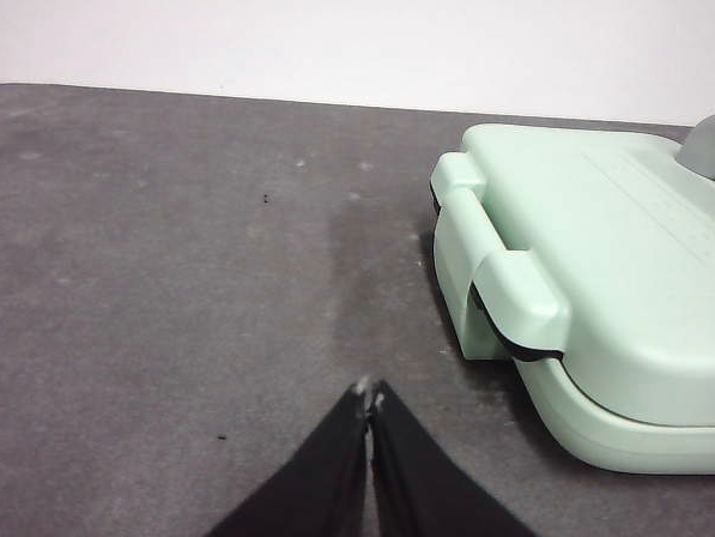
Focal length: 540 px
Query: quick q: the surface at (102, 458) farther from cam than the surface at (692, 197)?
Result: No
Query: camera to the surface at (391, 277) distance pls
Round it.
Result: That's 37 centimetres.
Query: Estimate the distance that separates the surface at (692, 197) and the surface at (632, 446). Round it.
Result: Looks like 16 centimetres.
Query: What depth would a depth sensor at the camera report for the surface at (123, 10)? Round it.
Result: That's 61 centimetres.
Query: Quick one: depth of the surface at (632, 446)? Round it.
Result: Approximately 21 centimetres.
Query: Is the surface at (708, 230) at less than 10 centimetres from the camera?
Result: No
Query: Could you estimate how far the surface at (631, 54) is from the camera? Round it.
Result: Roughly 69 centimetres.
